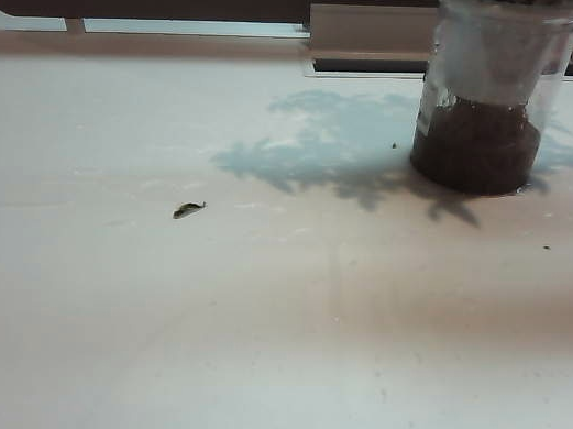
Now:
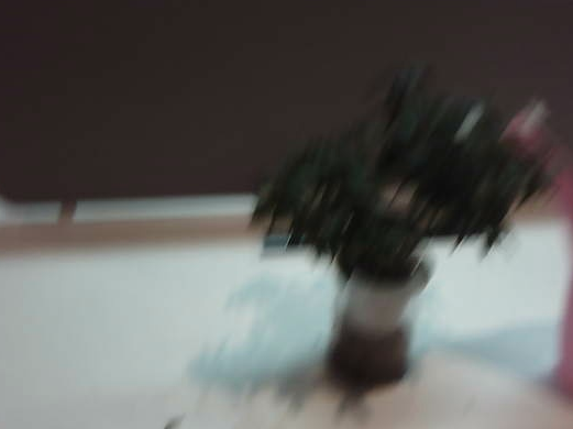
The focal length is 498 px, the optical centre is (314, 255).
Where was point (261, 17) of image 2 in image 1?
out of view
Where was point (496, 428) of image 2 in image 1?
out of view
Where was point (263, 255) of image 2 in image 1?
[316, 71]
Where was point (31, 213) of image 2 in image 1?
[36, 23]
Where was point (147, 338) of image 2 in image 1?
[163, 127]
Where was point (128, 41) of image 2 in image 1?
out of view
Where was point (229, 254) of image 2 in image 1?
[275, 68]
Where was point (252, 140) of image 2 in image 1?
out of view
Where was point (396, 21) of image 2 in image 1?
out of view
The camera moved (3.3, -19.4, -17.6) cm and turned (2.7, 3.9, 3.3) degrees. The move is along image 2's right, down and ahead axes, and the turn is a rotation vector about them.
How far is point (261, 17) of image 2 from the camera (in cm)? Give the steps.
In image 1: out of view, so can't triangulate
Estimated depth ≈ 69.6 cm
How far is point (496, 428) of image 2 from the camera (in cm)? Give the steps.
In image 1: out of view, so can't triangulate
Estimated depth ≈ 55.5 cm
